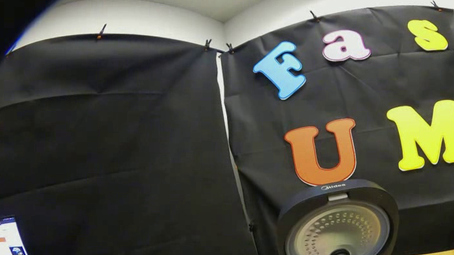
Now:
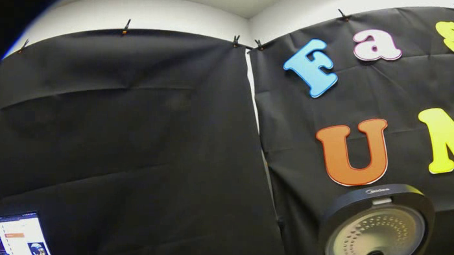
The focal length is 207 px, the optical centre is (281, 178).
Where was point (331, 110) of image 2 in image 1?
[299, 111]
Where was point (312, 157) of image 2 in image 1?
[281, 159]
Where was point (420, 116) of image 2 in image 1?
[388, 114]
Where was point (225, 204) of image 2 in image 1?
[195, 208]
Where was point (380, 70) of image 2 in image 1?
[348, 70]
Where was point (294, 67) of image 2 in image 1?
[263, 69]
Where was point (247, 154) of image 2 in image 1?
[216, 158]
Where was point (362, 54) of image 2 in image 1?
[331, 54]
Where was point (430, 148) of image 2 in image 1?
[399, 145]
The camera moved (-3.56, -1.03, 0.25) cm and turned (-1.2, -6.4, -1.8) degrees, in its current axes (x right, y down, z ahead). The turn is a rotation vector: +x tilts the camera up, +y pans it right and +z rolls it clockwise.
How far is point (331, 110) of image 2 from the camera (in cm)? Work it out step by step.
Same point in image 1: (299, 111)
Lens distortion: too large to triangulate
Estimated depth ≈ 87.0 cm
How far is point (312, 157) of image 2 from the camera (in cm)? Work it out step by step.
Same point in image 1: (281, 159)
Lens distortion: small
Without the rotation = (281, 159) rotated by (1.2, 6.4, 1.8) degrees = (305, 155)
Disparity in x = 305 − 312 = -7 px, too small to triangulate
Estimated depth ≈ 93.1 cm
